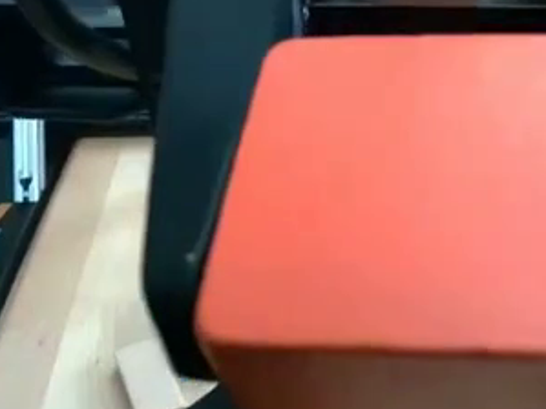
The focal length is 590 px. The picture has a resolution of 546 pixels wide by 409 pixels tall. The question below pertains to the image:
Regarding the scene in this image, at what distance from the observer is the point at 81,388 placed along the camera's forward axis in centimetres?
39.5

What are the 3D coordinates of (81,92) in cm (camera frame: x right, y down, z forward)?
(-4.2, -2.5, 14.0)

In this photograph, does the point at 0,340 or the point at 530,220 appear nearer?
the point at 530,220

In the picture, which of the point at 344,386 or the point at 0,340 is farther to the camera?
the point at 0,340

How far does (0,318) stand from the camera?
0.447 metres

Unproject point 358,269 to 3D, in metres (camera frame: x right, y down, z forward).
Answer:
(0.005, 0.004, 0.036)

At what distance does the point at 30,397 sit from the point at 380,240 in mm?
405

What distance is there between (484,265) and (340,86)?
0.065 feet

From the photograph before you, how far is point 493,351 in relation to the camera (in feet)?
0.102

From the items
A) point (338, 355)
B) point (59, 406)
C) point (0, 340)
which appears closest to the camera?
point (338, 355)

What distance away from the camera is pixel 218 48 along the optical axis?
0.057 m

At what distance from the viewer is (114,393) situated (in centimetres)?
38.9

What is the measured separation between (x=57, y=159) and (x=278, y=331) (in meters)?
0.609

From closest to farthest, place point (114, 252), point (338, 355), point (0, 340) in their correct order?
point (338, 355) < point (0, 340) < point (114, 252)

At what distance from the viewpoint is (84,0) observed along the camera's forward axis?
4.83 inches

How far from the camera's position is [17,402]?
38.8cm

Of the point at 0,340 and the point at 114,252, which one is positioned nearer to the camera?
the point at 0,340

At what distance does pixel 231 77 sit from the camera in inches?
2.11

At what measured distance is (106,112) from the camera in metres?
0.137

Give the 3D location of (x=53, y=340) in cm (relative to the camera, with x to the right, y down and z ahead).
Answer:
(-14.9, 9.4, 42.7)
